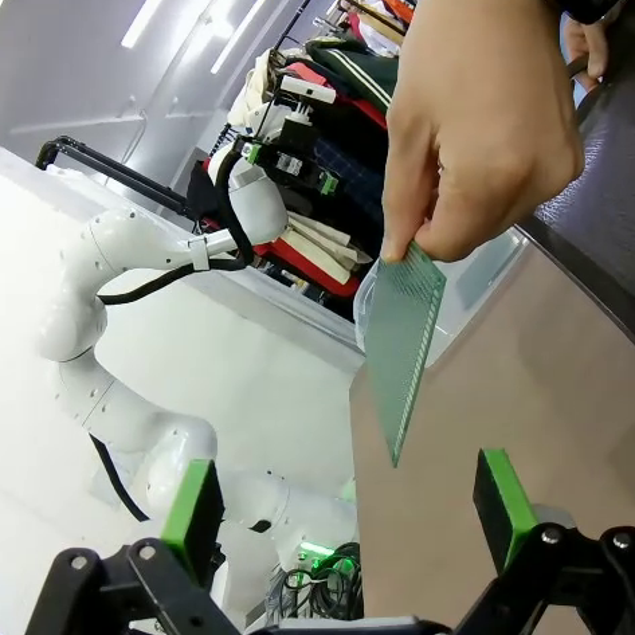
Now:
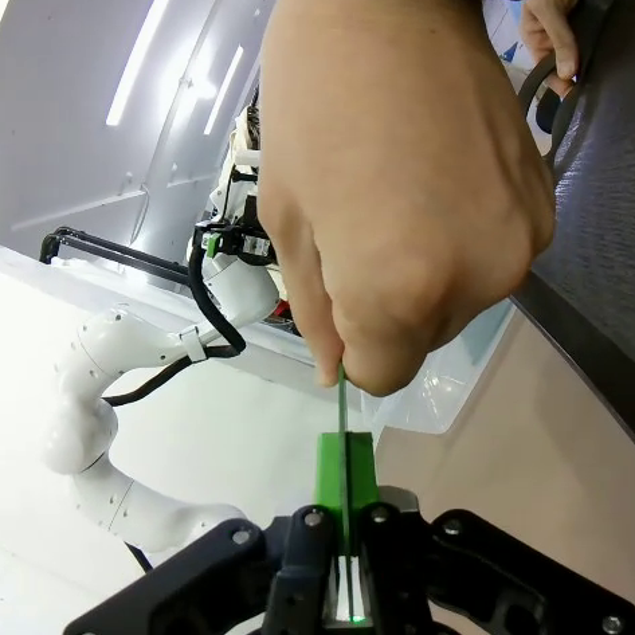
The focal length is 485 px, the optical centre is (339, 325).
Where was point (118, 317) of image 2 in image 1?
[132, 215]
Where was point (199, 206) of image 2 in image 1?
[192, 140]
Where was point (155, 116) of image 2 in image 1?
[167, 46]
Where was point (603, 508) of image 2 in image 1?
[575, 432]
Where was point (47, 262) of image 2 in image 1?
[43, 168]
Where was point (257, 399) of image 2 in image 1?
[228, 333]
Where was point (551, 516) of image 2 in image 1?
[526, 439]
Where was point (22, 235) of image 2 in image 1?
[19, 140]
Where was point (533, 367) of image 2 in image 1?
[521, 316]
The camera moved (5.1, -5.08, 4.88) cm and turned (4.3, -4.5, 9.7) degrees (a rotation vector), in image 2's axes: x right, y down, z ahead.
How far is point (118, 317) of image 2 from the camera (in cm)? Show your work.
Same point in image 1: (132, 215)
Lens distortion: too large to triangulate
Depth by eye ≈ 71.1 cm
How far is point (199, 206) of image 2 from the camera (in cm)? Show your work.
Same point in image 1: (192, 140)
Lens distortion: too large to triangulate
Depth by eye ≈ 572.7 cm
